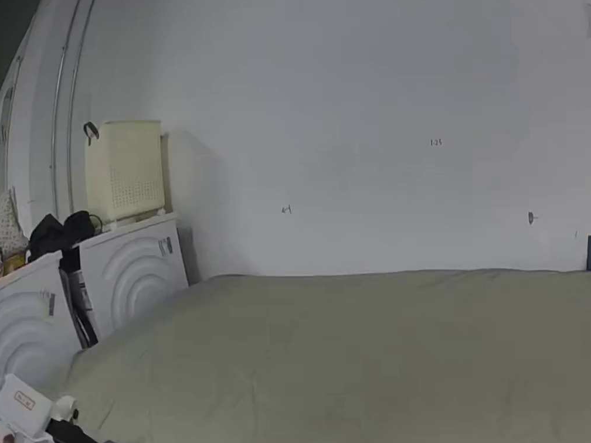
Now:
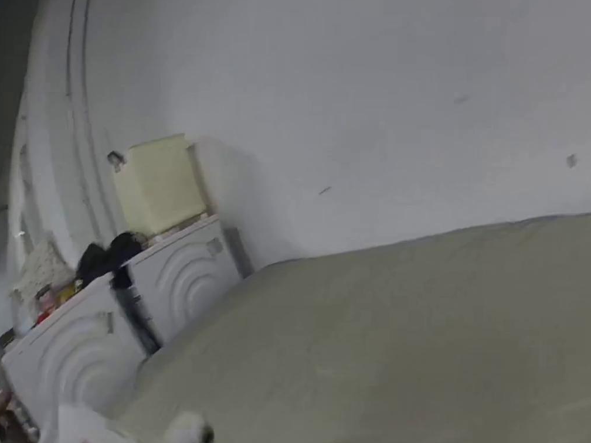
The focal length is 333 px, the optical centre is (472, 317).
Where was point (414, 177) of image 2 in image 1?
[376, 211]
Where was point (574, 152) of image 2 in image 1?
[534, 209]
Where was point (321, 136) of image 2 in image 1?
[293, 154]
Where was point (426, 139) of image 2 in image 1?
[394, 175]
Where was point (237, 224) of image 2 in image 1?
[193, 226]
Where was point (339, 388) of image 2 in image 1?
[281, 416]
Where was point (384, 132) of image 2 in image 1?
[355, 161]
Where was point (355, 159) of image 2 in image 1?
[321, 183]
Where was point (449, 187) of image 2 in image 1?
[409, 226]
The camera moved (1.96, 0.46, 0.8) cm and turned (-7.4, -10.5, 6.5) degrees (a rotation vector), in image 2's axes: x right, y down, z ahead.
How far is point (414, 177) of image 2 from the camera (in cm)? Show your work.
In image 1: (376, 211)
Lens distortion: too large to triangulate
Depth by eye ≈ 116.9 cm
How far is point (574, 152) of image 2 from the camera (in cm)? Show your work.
In image 1: (534, 209)
Lens distortion: too large to triangulate
Depth by eye ≈ 103.4 cm
